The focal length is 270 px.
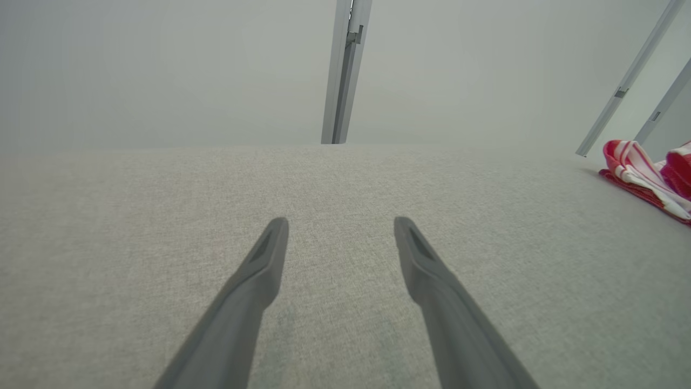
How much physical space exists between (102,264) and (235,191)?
0.093m

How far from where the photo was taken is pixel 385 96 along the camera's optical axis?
2.090ft

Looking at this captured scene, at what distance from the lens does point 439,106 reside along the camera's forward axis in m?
0.693

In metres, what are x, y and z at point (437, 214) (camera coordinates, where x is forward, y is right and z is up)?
(0.219, 0.076, -0.021)

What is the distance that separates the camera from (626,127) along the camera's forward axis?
0.960 meters

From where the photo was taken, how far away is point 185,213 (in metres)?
0.178

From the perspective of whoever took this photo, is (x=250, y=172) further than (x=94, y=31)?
No

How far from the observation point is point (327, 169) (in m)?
0.265

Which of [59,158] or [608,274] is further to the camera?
[59,158]

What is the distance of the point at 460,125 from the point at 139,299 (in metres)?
0.791

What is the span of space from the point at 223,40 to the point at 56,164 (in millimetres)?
347

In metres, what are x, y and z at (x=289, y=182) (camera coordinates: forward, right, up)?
(0.233, -0.048, 0.005)

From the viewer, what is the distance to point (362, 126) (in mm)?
665

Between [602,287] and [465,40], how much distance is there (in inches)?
24.18

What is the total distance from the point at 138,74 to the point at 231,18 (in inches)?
7.34

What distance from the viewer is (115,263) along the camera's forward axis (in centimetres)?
13.7

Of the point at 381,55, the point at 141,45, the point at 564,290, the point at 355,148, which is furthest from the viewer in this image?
the point at 381,55

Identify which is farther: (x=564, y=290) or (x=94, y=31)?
(x=94, y=31)

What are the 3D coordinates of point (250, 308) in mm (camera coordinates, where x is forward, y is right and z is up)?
(67, -24, -31)

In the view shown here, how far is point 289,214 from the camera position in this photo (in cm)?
19.2

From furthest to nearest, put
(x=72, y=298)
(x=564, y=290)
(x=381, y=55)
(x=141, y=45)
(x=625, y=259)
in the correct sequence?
(x=381, y=55)
(x=141, y=45)
(x=625, y=259)
(x=564, y=290)
(x=72, y=298)

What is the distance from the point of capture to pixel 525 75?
71.4 centimetres

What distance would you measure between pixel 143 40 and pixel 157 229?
430mm
